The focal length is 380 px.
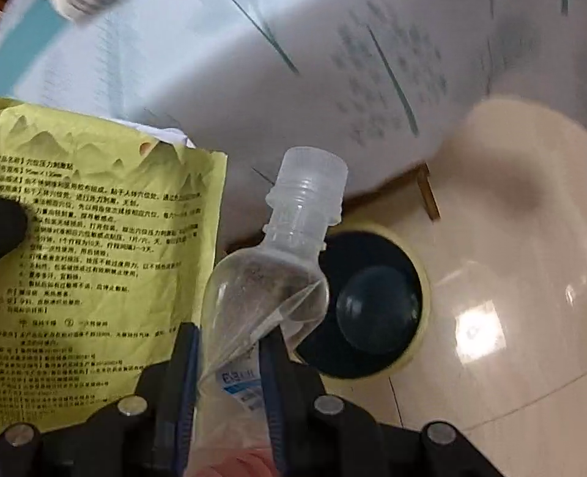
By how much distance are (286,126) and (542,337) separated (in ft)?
2.189

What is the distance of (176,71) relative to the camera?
0.168 metres

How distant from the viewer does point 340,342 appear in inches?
27.97

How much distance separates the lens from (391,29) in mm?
165

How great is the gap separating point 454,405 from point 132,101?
72.2 cm

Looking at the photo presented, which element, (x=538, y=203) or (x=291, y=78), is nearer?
(x=291, y=78)

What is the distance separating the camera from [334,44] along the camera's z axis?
0.166 m

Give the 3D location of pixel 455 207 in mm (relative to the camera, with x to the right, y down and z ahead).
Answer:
(334, -61, 715)

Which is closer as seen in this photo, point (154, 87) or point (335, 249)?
point (154, 87)

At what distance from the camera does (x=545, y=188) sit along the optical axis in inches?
25.26

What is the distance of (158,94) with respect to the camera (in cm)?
17.2

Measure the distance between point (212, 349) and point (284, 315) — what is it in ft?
0.084

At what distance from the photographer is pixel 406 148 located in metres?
0.273

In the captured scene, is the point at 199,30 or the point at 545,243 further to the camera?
the point at 545,243

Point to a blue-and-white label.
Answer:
[242,386]

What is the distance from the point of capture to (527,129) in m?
0.676

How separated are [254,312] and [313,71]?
0.415 ft

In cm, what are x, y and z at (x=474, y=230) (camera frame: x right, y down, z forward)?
(36.6, -1.4, 69.1)
